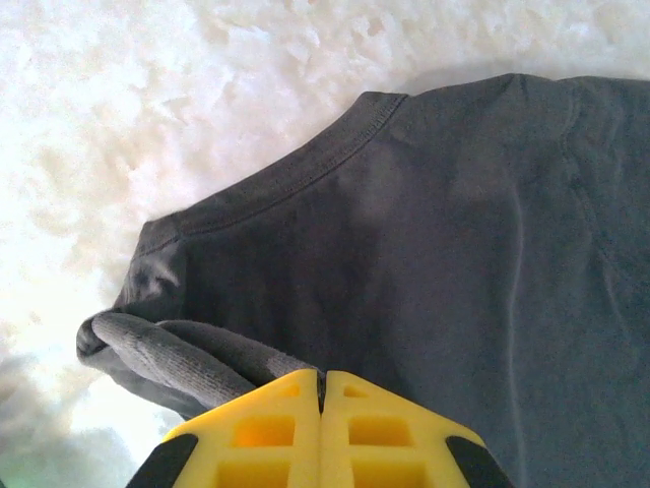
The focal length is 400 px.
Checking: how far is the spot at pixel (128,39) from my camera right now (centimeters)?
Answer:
23.5 cm
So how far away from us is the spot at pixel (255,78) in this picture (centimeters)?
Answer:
25.2 cm
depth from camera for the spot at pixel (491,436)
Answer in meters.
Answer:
0.291 m
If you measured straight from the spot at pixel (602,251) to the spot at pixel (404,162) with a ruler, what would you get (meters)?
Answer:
0.181 m
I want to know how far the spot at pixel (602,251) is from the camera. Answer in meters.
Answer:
0.313 m
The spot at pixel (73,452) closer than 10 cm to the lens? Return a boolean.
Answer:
False
